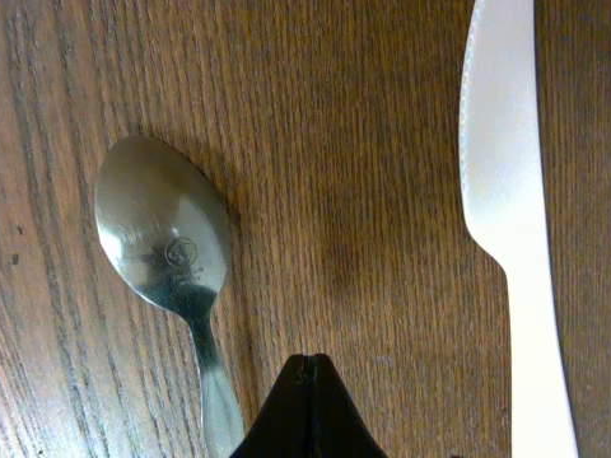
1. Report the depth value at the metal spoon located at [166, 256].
9.8 centimeters
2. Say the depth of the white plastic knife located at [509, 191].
11.1 centimeters
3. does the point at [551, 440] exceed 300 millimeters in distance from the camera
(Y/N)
N
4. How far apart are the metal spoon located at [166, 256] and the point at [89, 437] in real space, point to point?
6.0 centimeters
